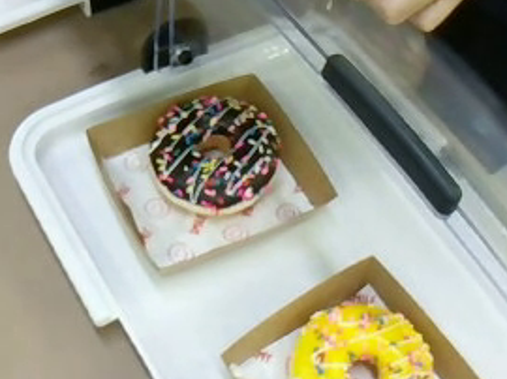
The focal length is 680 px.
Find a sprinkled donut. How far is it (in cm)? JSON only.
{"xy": [213, 154], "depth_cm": 47.8}
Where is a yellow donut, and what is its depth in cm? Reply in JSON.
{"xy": [346, 336], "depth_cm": 41.9}
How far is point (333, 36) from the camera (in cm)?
33.9
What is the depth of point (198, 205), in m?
0.467
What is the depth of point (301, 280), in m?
0.473
